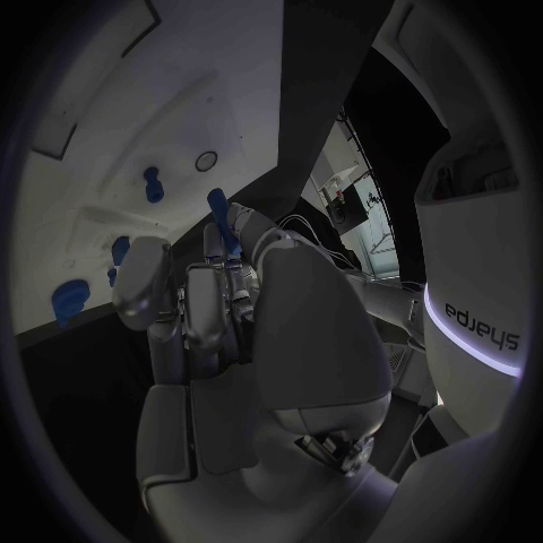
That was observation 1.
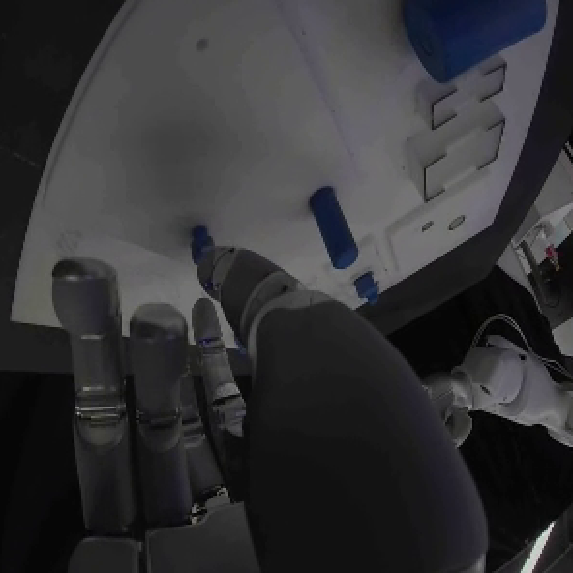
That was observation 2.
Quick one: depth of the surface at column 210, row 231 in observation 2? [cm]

Around 13.9 centimeters.

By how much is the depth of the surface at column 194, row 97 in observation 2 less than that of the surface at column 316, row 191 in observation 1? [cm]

135.9 centimeters.

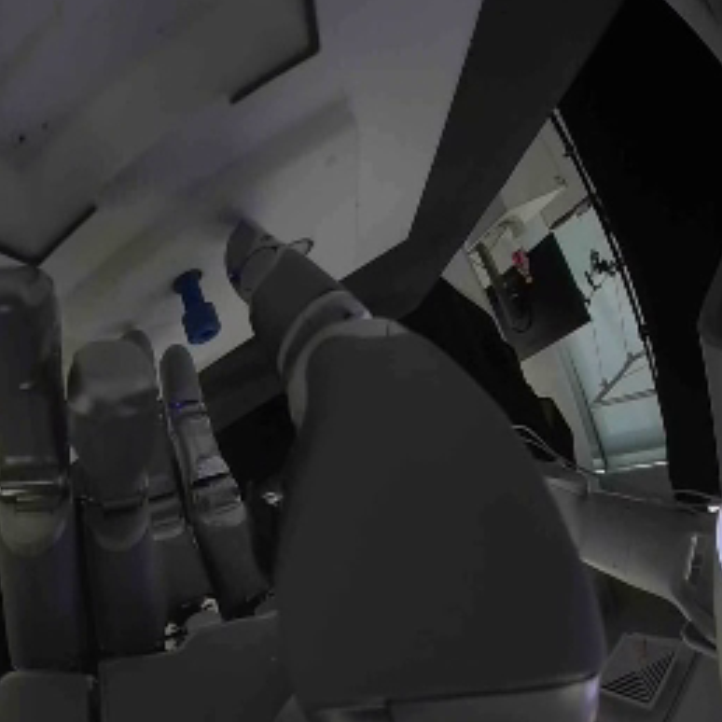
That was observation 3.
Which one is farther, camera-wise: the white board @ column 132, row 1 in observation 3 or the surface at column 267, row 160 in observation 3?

The surface at column 267, row 160 in observation 3.

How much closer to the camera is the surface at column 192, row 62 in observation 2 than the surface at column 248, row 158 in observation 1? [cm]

8.8 centimeters.

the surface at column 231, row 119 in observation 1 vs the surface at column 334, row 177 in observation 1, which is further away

The surface at column 334, row 177 in observation 1.

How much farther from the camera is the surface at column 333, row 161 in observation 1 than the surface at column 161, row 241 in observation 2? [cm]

110.7 centimeters.

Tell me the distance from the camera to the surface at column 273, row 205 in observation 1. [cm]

Around 40.5 centimeters.

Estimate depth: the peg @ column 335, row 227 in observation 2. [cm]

Around 14.2 centimeters.

